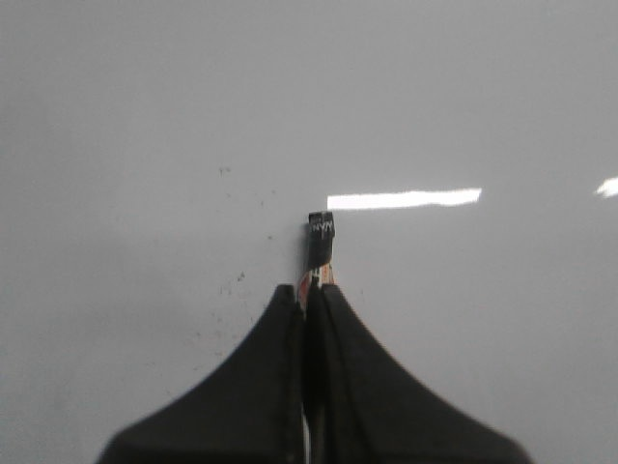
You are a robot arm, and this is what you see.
Please determine how far apart point (234,49) and the marker @ (323,237) are. A rough figure will do.
17cm
the marker @ (323,237) further than 48cm from cam
Yes or no?
no
Looking at this photo, what's the depth of the whiteboard @ (145,117)? A rough figure will do.
39cm
Let me know the depth of point (444,56). A rough figure will do.
40cm
